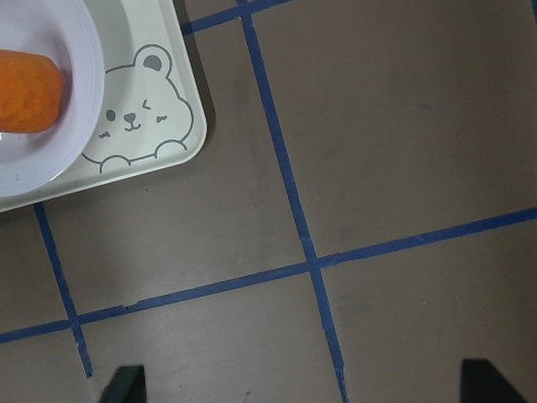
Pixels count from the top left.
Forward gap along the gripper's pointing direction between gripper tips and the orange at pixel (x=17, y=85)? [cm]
Roughly 27.3 cm ahead of the tips.
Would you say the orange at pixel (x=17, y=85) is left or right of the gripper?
Left, as far as I can tell.
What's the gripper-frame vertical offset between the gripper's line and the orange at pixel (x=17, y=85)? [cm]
About 11.8 cm up.
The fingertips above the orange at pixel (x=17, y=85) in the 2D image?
No.
